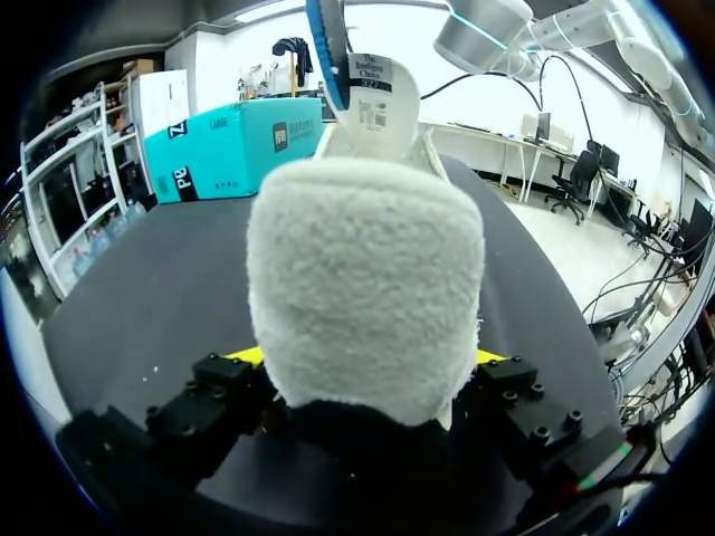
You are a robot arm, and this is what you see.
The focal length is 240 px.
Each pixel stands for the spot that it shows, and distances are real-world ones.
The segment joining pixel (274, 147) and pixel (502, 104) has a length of 325 cm.
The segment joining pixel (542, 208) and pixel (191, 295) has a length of 319 cm.
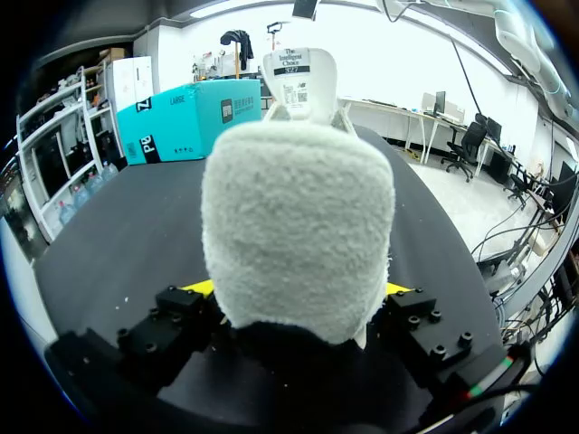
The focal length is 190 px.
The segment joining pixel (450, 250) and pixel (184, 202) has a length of 33 cm.
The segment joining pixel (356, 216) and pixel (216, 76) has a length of 347 cm.
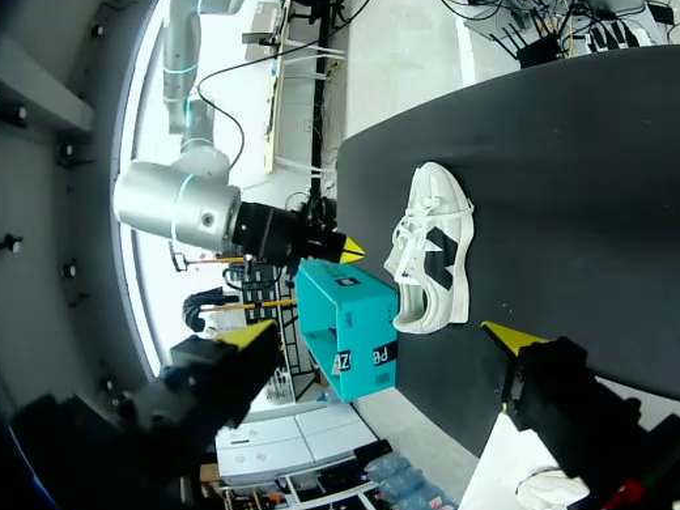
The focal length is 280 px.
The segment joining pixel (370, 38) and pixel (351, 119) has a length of 86 cm.
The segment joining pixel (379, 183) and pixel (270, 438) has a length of 327 cm.
